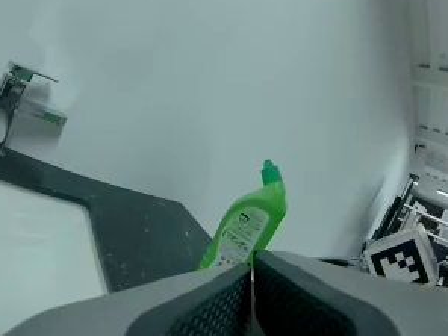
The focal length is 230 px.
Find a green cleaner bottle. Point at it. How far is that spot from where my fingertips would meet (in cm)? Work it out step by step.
Where the fingertips would meet: at (266, 248), depth ≈ 11.0 cm
Green cleaner bottle: at (250, 220), depth ≈ 34.7 cm
Ahead = object depth - fingertip depth = 34.7 - 11.0 = 23.7 cm
Right of the fingertips ≈ -0.8 cm
Down from the fingertips ≈ 6.8 cm
Distance = √(ahead² + right² + down²) = √(23.7² + (-0.8)² + 6.8²) = 24.7 cm
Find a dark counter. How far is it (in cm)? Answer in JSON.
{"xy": [146, 232], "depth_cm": 40.3}
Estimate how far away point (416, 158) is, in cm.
398.3
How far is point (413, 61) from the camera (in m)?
2.107
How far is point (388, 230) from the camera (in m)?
2.296
